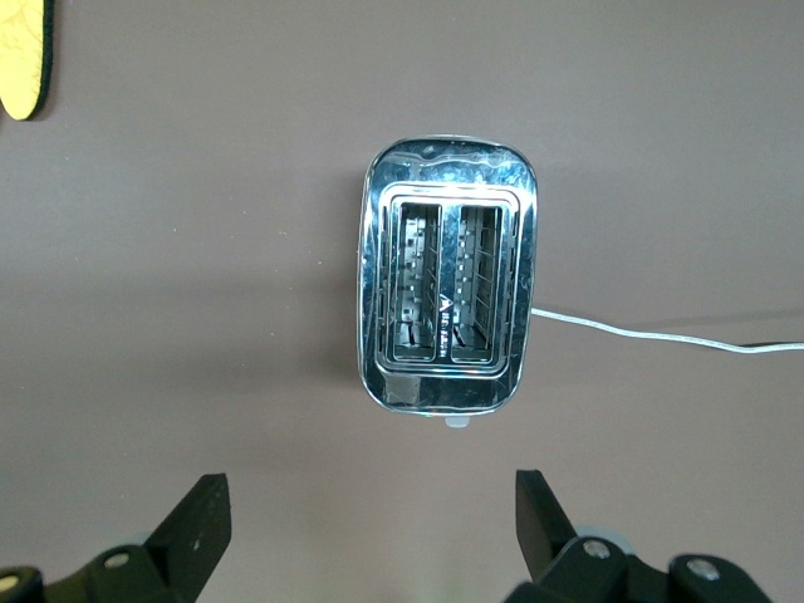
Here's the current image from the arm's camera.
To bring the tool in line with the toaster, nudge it right.
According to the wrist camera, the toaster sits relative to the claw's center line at 39 mm up.
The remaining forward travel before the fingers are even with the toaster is 268 mm.
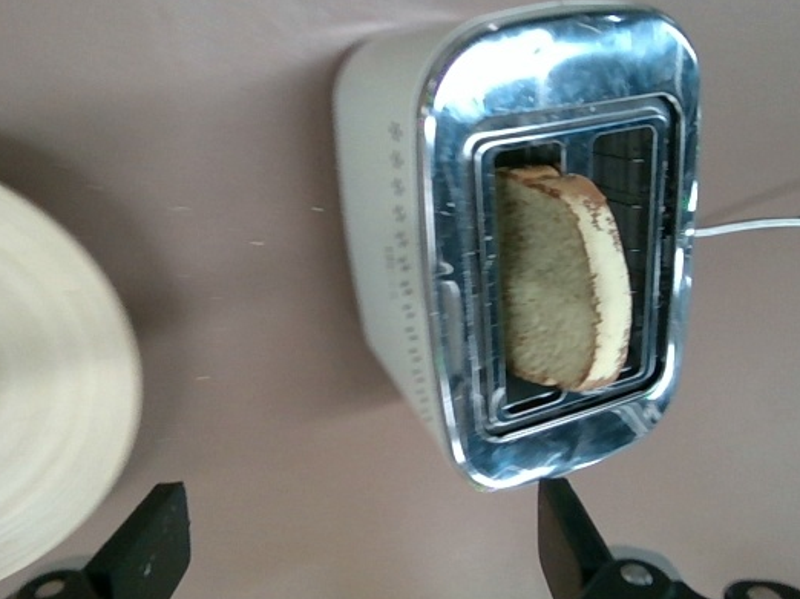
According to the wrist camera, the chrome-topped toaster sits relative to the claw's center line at 63 mm up.
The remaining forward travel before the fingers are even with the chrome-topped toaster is 159 mm.
